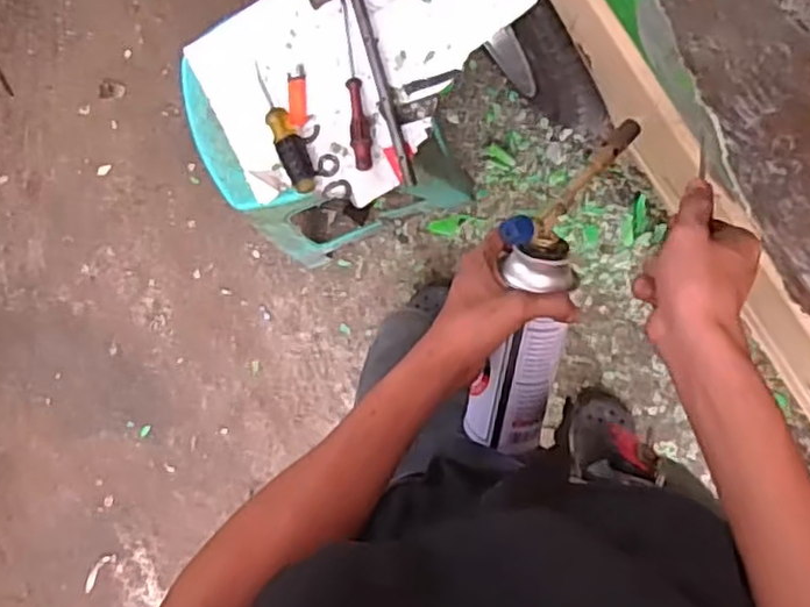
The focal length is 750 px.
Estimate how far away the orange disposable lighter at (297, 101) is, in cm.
91.9
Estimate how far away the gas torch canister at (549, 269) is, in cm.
58.4
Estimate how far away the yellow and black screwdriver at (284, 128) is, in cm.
91.3
